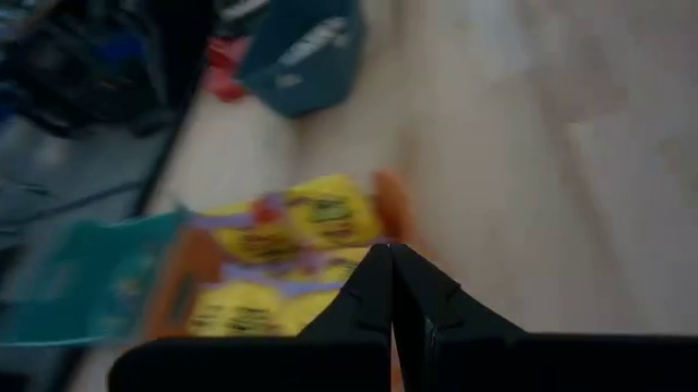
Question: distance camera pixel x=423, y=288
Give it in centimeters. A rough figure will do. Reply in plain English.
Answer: Pixel x=423, y=288 sits 7 centimeters from the camera.

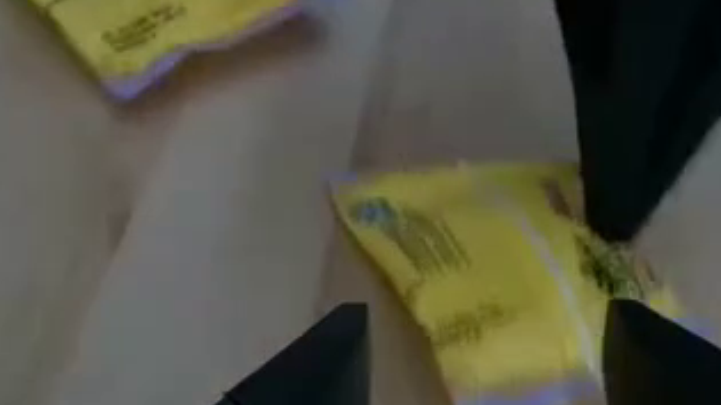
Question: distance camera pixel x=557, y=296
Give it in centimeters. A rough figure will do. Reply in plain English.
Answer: Pixel x=557, y=296 sits 18 centimeters from the camera.

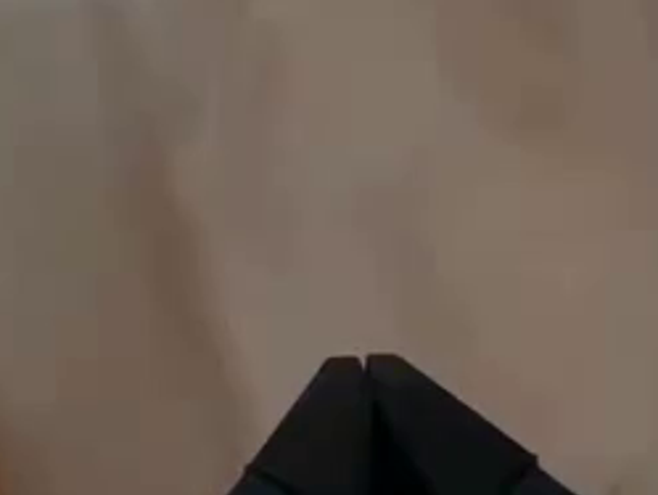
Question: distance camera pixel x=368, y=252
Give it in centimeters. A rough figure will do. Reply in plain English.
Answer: Pixel x=368, y=252 sits 24 centimeters from the camera.

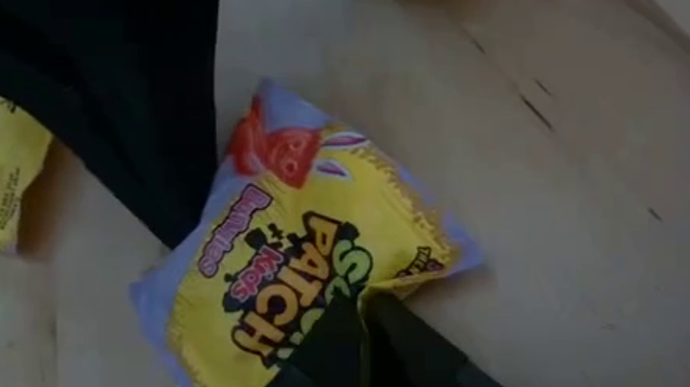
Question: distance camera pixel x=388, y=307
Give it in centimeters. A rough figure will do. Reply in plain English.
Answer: Pixel x=388, y=307 sits 10 centimeters from the camera.

